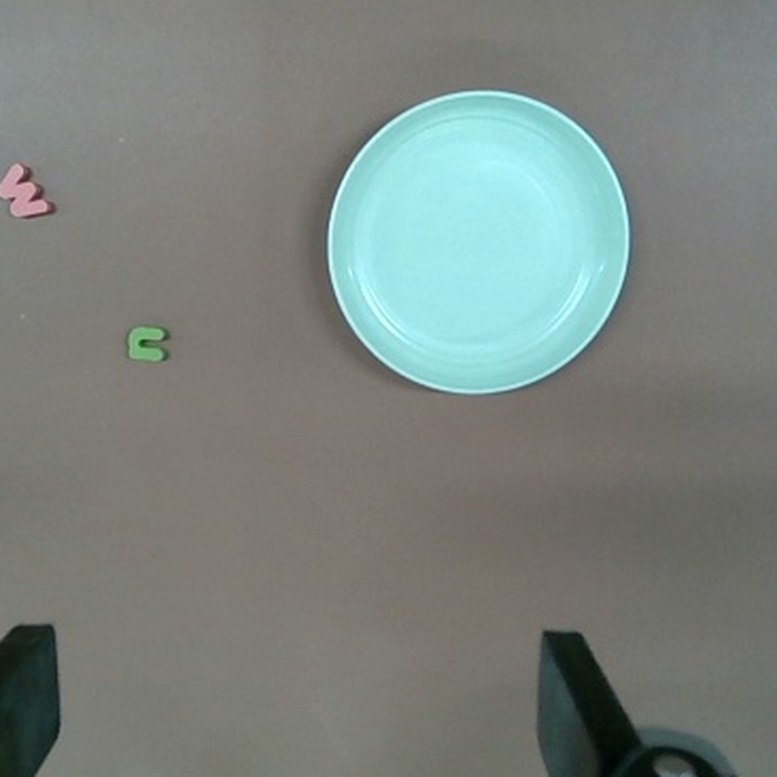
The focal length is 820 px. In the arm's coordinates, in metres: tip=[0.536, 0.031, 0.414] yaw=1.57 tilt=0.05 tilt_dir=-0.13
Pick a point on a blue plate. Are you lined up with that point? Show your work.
Blue plate: pixel (478, 215)
Where the gripper would land: (342, 337)
Offset right in the picture ≈ 0.094 m
Offset up in the picture ≈ 0.083 m
Picture right, in the arm's axes = (cos(yaw), sin(yaw)) = (cos(1.57), sin(1.57)) = (0.001, 1.000)
Picture up, in the arm's axes = (-sin(yaw), cos(yaw)) = (-1.000, 0.001)
Move = offset right × picture right + offset up × picture up = 0.094 × (0.001, 1.000) + 0.083 × (-1.000, 0.001) = (-0.083, 0.094) m
Goal = tip + move = (0.536, 0.031) + (-0.083, 0.094) = (0.453, 0.125) m
Distance to move = √((-0.083)² + 0.094²) = 0.125 m
Lined up (within 0.02 m)? 0.125 ≥ 0.02, so no
